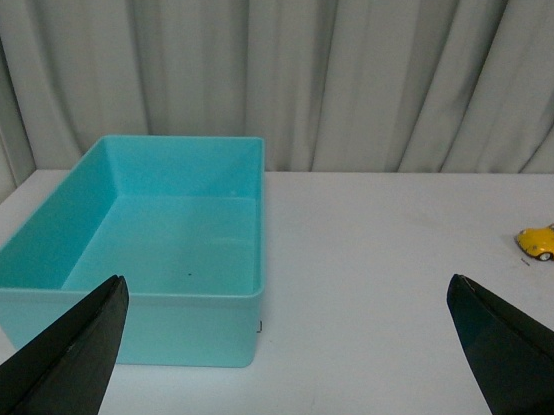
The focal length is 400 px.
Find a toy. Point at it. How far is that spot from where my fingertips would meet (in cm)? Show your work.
Where the fingertips would meet: at (280, 278), depth ≈ 10.2 cm
Toy: at (544, 243), depth ≈ 49.2 cm
Ahead = object depth - fingertip depth = 49.2 - 10.2 = 39.0 cm
Right of the fingertips ≈ 36.3 cm
Down from the fingertips ≈ 3.9 cm
Total distance = sqrt(ahead^2 + right^2 + down^2) = sqrt(39.0^2 + 36.3^2 + 3.9^2) = 53.4 cm
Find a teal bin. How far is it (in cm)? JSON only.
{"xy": [162, 213], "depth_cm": 58.8}
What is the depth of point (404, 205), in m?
0.632
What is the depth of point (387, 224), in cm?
58.4
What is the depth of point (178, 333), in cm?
33.8
